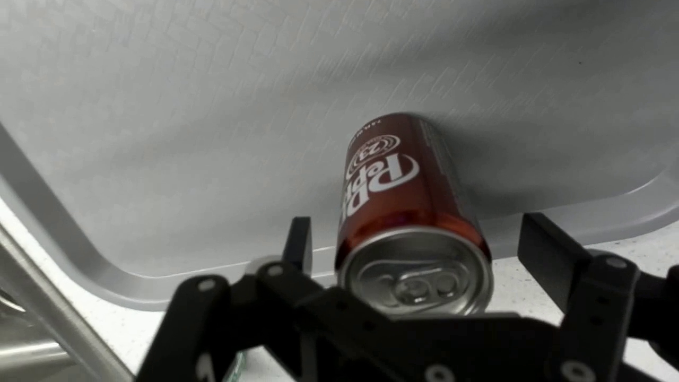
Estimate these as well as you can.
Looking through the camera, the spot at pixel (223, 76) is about 205 mm away.
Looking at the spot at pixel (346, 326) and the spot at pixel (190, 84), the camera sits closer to the spot at pixel (346, 326).
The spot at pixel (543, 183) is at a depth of 227 mm.
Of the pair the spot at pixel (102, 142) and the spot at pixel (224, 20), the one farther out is the spot at pixel (102, 142).
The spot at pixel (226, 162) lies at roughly 233 mm from the camera.
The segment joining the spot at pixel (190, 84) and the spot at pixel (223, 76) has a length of 20 mm.
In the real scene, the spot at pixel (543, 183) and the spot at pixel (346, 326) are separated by 188 mm, point to point.
